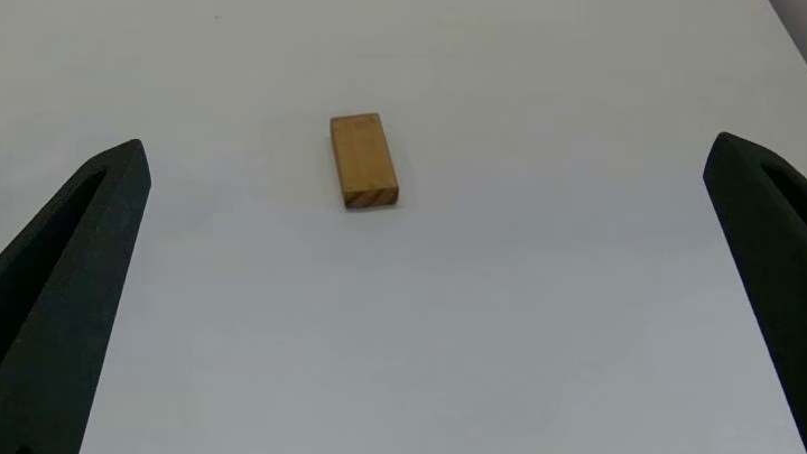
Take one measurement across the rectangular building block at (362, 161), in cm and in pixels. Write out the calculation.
Real span: about 3.0 cm
Endpoints: (336, 167), (390, 156)
Span in pixels = sqrt((390 - 336)^2 + (167 - 156)^2) = 55 px
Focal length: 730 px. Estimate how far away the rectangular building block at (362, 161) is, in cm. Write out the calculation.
Distance = focal length * real span / span in pixels = 730 * 3.0 / 55 = 39.8 cm
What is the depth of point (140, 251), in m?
0.371
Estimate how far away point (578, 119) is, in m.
0.448
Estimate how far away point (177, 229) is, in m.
0.385
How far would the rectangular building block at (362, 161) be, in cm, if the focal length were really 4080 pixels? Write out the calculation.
Distance = focal length * real span / span in pixels = 4080 * 3.0 / 55 = 222.5 cm
